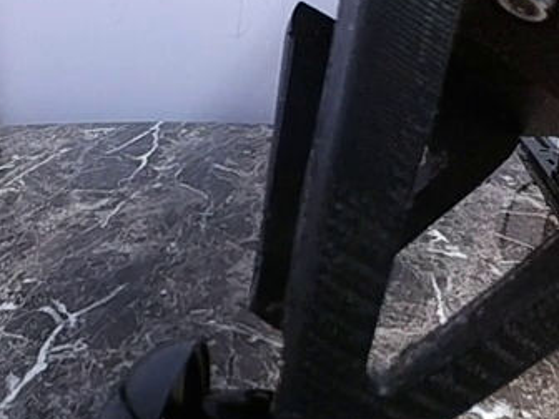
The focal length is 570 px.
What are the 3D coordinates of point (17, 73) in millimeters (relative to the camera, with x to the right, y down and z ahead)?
(-374, -206, 757)

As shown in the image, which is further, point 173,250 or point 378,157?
point 173,250

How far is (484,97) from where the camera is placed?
13.1cm

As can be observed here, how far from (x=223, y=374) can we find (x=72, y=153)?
1.283ft

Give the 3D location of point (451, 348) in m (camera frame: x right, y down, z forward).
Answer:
(0.022, 0.017, 0.070)

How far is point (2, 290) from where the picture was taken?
340 millimetres

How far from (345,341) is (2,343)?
11.16 inches

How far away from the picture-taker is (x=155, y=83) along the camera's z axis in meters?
0.738

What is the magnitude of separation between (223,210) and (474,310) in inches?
14.84

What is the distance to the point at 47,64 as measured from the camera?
74.6 centimetres

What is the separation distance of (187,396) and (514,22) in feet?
0.254

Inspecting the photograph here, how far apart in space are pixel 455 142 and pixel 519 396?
0.178m

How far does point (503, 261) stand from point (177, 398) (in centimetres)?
33.3

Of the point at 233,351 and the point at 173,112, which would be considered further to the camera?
the point at 173,112

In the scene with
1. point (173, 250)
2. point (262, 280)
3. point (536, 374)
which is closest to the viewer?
point (262, 280)

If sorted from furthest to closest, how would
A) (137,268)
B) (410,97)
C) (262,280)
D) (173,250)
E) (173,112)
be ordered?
(173,112) > (173,250) > (137,268) > (262,280) > (410,97)

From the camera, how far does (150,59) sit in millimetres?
724

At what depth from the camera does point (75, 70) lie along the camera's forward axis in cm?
74.4

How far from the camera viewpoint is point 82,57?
2.411ft

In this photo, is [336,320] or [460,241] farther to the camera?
[460,241]

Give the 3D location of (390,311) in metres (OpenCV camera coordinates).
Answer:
(0.064, 0.058, 0.322)

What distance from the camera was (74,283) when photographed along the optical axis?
1.142ft

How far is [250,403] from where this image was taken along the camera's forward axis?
97mm
